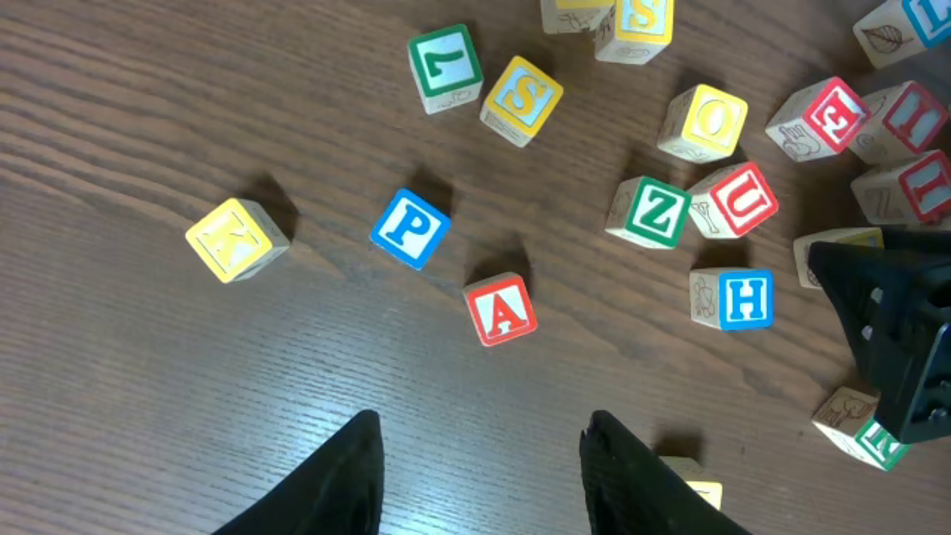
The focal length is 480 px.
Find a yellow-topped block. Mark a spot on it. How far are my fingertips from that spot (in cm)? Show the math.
Where the fingertips would meet: at (473, 439), depth ≈ 9.5 cm
Yellow-topped block: at (702, 128), depth ≈ 24.7 cm
Ahead = object depth - fingertip depth = 24.7 - 9.5 = 15.2 cm
Right of the fingertips ≈ 11.6 cm
Down from the fingertips ≈ -10.5 cm
Distance = √(ahead² + right² + down²) = √(15.2² + 11.6² + (-10.5)²) = 21.8 cm
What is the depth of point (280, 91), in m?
0.256
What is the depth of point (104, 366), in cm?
25.5
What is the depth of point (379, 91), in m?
0.261
